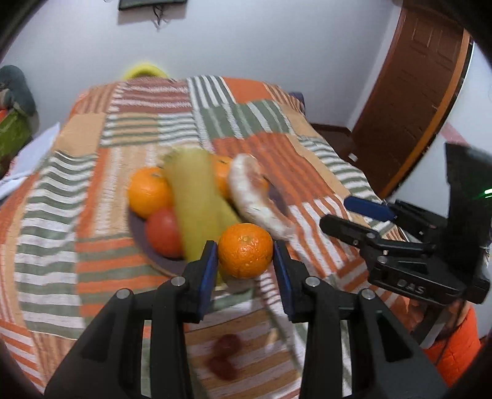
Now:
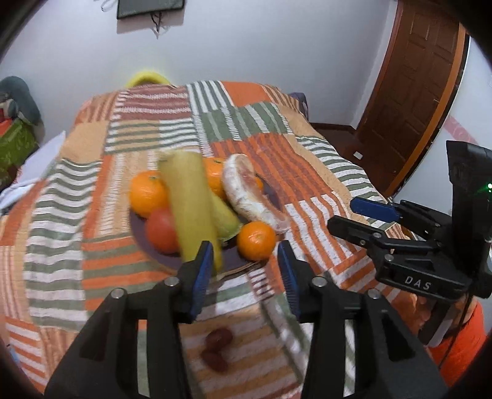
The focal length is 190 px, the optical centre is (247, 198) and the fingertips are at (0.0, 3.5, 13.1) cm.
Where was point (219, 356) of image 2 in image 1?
[227, 363]
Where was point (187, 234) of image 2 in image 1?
[191, 236]
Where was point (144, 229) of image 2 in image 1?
[144, 230]
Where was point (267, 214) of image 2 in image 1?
[274, 220]
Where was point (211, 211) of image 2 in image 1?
[217, 213]
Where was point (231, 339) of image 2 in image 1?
[238, 346]
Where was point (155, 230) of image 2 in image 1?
[156, 230]
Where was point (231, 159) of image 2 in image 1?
[237, 159]
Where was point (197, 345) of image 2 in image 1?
[204, 353]
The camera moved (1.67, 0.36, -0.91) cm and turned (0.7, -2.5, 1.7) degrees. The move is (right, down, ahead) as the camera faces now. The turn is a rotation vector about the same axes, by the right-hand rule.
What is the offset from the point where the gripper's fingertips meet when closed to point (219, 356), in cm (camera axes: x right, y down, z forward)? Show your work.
Same point in image 1: (227, 363)
Lens distortion: too large to triangulate
Estimated depth ≈ 12.4 cm
Right of the camera ≈ -2.5 cm
Down from the camera ≈ 14.2 cm
Offset = (right, down, depth) - fingertips = (-2.5, 14.2, 12.4) - (0.0, 3.5, 13.1) = (-2.5, 10.7, -0.7) cm
Between the fingers? no
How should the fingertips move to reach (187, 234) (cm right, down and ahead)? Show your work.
Same point in image 1: (191, 236)
Lens distortion: too large to triangulate
Estimated depth ≈ 14.3 cm
Right of the camera ≈ -4.8 cm
Down from the camera ≈ 2.9 cm
Offset = (right, down, depth) - fingertips = (-4.8, 2.9, 14.3) - (0.0, 3.5, 13.1) = (-4.8, -0.6, 1.2) cm
Between the fingers? maybe
